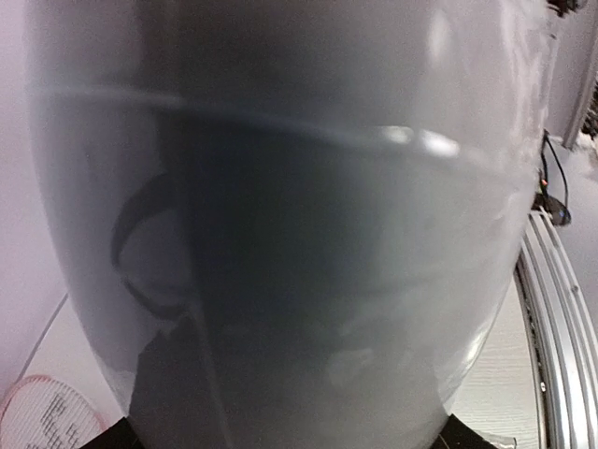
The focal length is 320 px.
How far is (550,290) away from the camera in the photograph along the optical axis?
1.122 ft

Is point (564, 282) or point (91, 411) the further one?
point (564, 282)

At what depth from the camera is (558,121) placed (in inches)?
23.04

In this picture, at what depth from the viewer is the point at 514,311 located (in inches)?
13.56

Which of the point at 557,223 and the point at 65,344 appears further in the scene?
the point at 557,223

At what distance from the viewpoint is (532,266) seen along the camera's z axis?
381mm

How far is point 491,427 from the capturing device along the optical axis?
0.247m

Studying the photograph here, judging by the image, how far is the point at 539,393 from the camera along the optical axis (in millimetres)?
257

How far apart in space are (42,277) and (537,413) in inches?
29.07

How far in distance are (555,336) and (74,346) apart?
0.675m

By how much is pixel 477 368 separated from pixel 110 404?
453mm

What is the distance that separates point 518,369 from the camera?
0.940 feet

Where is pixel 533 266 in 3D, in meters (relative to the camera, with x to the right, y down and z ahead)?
(0.369, 0.071, 0.380)

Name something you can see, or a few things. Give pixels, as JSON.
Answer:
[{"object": "racket", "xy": [40, 413]}, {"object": "tube", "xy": [281, 235]}]

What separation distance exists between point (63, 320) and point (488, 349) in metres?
0.618

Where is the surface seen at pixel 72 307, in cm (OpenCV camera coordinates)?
(-36.2, 14.7, 43.1)

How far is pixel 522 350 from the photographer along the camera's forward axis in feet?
0.994
